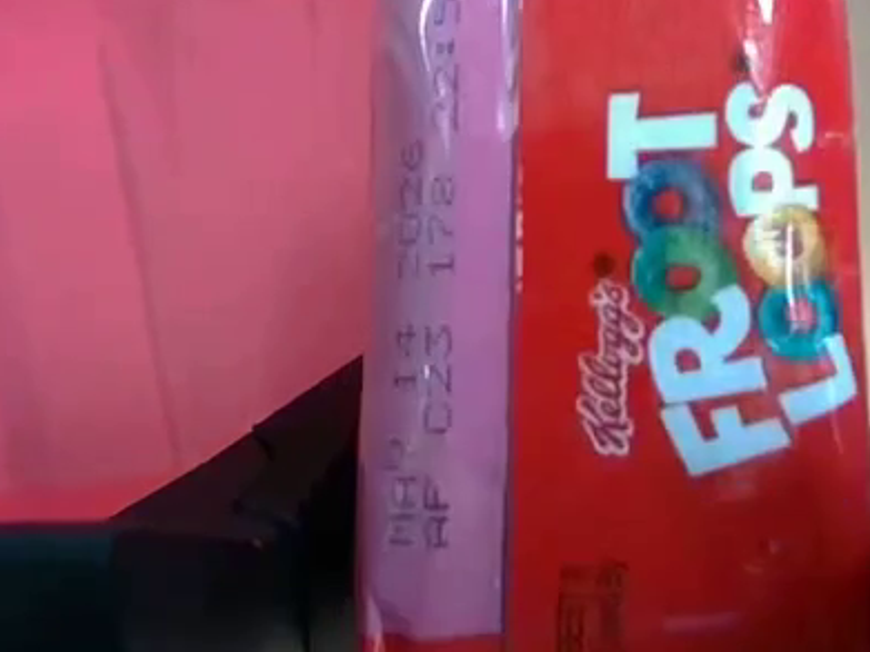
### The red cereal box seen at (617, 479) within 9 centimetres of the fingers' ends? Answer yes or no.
yes

